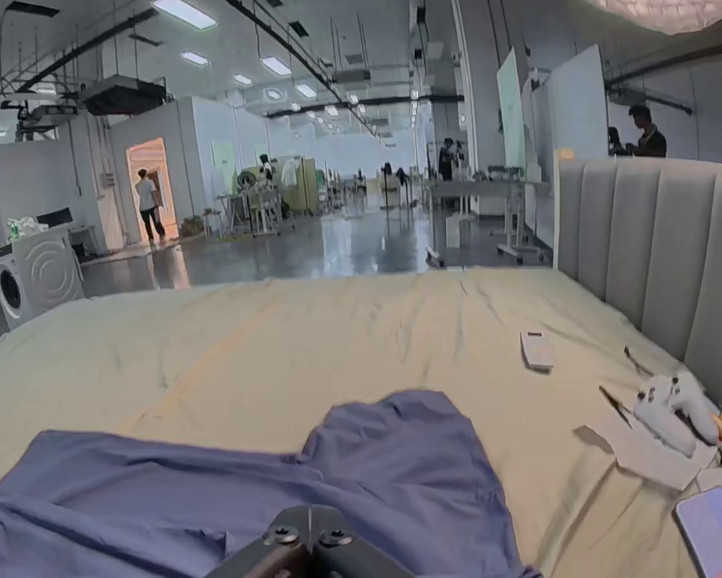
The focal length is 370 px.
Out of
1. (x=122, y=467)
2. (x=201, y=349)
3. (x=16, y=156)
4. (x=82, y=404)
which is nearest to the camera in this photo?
(x=122, y=467)

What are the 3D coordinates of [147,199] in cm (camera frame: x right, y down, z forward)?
(-412.5, -193.0, 640.5)

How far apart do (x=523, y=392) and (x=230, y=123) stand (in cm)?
786.4

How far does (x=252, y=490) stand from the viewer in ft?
1.127

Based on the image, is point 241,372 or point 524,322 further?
point 524,322

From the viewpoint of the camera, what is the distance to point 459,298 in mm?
892

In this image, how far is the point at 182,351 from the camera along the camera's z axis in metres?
0.691

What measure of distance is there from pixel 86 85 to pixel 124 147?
1.643 meters

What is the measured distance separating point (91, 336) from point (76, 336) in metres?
0.070

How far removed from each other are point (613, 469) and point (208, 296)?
1.078 m

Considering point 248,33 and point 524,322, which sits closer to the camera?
point 524,322

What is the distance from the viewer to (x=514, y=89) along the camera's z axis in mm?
3547

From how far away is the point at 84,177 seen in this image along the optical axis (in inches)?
234.24

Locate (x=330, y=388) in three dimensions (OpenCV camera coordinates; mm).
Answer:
(-45, 149, 542)

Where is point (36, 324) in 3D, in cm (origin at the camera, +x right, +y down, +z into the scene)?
(-121.9, 8.0, 102.1)

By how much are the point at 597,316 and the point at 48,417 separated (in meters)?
1.119

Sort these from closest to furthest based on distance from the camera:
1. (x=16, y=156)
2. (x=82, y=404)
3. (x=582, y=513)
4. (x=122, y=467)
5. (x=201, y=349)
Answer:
(x=582, y=513) < (x=122, y=467) < (x=82, y=404) < (x=201, y=349) < (x=16, y=156)

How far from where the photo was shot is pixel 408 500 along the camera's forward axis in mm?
313

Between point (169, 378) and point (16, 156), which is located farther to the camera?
point (16, 156)

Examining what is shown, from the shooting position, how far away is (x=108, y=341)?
30.64 inches

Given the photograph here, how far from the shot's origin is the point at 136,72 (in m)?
5.670

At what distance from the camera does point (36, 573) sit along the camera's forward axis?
18.8 centimetres

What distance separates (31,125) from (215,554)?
8.660m
